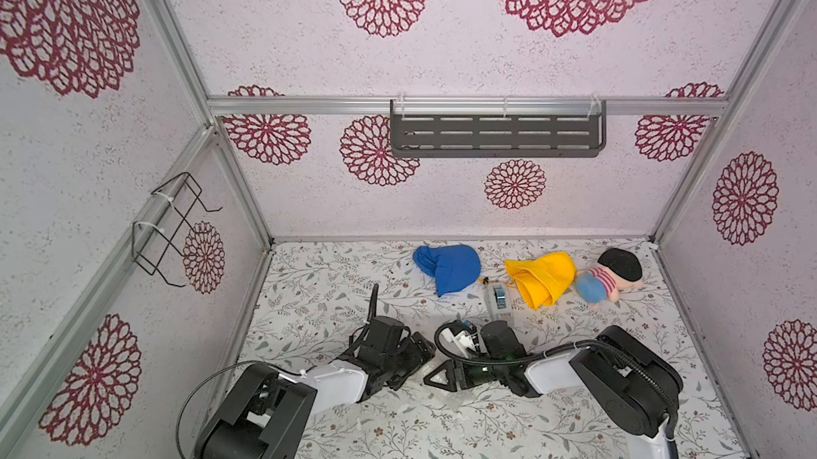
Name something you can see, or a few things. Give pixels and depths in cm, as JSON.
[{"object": "yellow cloth raincoat", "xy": [541, 279], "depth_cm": 104.5}, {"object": "grey tape dispenser", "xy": [500, 293], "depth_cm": 105.0}, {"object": "blue cloth hat", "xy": [452, 268], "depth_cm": 112.2}]
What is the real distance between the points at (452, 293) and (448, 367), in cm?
29.9
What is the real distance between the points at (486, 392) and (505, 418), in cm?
7.2
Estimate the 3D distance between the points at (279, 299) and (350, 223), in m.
0.304
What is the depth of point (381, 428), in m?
0.882
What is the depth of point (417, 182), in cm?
113.1
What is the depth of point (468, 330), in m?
0.892
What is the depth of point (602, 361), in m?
0.564
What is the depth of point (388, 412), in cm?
90.6
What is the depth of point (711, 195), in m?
1.047
